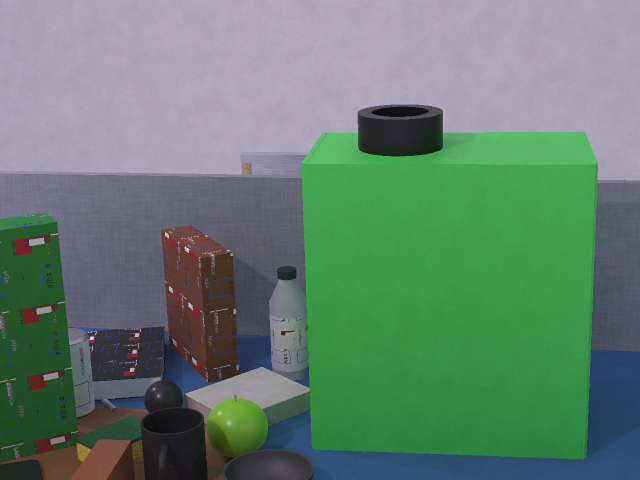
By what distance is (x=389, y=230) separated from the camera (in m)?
1.458

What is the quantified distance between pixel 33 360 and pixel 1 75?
372.9 cm

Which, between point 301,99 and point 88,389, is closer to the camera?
point 88,389

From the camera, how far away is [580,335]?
4.799ft

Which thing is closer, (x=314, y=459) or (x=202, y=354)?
(x=314, y=459)

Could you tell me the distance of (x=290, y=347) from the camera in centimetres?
177.3

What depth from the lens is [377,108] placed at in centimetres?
154.2

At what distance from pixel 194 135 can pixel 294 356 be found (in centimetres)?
326.3

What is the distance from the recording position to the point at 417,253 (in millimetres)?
1461

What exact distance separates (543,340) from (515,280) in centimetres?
8.9

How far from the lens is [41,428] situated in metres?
1.566

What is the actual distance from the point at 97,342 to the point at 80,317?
233 millimetres

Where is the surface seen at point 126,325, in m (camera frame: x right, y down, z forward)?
(-0.353, 0.156, 2.087)

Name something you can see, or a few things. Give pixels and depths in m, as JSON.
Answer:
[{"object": "book", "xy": [126, 361], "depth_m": 1.799}, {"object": "bottle", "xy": [289, 327], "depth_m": 1.763}]

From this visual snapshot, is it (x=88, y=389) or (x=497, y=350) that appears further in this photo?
(x=88, y=389)

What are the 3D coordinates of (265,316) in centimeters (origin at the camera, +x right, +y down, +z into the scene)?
(-9.7, 13.6, 202.8)

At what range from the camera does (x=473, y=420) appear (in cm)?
151.7

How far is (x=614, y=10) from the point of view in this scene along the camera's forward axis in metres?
4.488
